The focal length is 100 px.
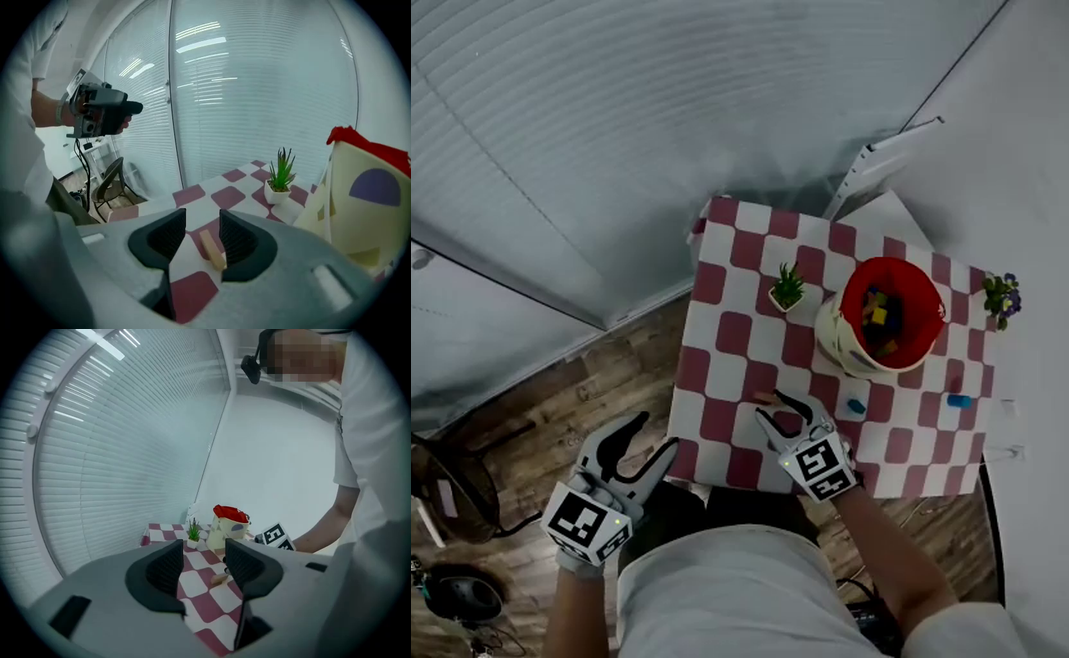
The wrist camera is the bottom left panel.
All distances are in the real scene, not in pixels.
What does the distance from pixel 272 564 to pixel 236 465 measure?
38.37 inches

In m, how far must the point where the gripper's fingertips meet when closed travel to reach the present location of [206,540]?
0.421

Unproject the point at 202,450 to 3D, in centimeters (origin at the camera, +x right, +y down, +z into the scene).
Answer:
(-4.0, -39.7, 85.6)

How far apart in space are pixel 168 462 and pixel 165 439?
0.137 m

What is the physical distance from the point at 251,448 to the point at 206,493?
2.161 feet

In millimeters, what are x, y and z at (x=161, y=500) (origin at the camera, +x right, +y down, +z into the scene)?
(-282, 44, 585)

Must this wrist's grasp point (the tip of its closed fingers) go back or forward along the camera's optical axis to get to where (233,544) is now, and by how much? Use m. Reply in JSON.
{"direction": "back", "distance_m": 0.027}

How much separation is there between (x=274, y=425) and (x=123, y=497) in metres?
1.321

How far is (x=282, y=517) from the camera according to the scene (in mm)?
743

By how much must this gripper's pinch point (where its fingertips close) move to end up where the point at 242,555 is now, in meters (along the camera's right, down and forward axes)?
(0.021, -0.003, -0.042)

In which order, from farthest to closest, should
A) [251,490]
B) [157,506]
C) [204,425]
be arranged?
[251,490] → [204,425] → [157,506]

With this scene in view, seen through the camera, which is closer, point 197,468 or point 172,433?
point 172,433

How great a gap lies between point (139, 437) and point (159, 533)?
0.447 m

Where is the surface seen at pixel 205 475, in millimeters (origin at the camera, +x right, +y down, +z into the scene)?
(-5, -202, 1064)

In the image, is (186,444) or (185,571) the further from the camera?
(186,444)

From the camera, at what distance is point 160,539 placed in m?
0.390

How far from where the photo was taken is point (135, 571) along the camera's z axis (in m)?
0.037

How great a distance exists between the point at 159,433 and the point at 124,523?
464mm

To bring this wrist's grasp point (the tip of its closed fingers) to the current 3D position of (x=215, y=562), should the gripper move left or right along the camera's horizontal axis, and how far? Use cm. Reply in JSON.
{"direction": "right", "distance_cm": 3.3}

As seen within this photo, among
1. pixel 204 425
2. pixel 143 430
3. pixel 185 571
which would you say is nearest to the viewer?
pixel 185 571

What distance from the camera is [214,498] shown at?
102.8 centimetres

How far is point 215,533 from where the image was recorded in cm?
42.1

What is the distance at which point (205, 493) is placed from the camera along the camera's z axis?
1070 mm

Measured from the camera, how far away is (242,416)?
87.4 cm

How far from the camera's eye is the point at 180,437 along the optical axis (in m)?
0.558

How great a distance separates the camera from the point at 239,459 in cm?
91.4
